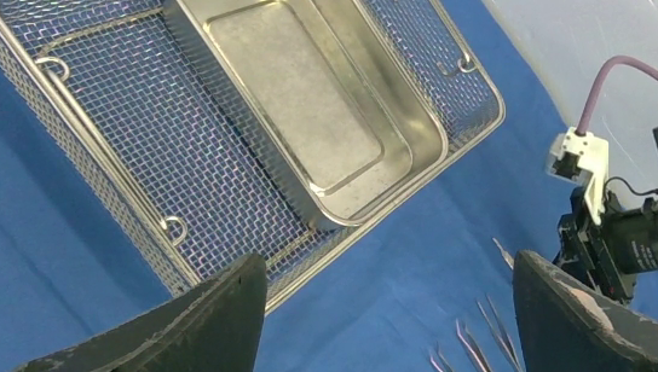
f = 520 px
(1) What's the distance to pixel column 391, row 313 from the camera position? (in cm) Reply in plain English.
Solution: By my estimate, pixel column 391, row 313 is 43.5 centimetres from the camera.
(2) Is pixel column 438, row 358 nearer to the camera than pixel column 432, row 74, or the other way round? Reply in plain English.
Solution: Between pixel column 438, row 358 and pixel column 432, row 74, the nearer to the camera turns out to be pixel column 438, row 358.
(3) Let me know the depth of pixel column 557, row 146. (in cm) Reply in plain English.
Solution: Pixel column 557, row 146 is at a depth of 42.9 centimetres.
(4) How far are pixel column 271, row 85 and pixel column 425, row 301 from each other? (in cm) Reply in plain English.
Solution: The distance separating pixel column 271, row 85 and pixel column 425, row 301 is roughly 22.9 centimetres.
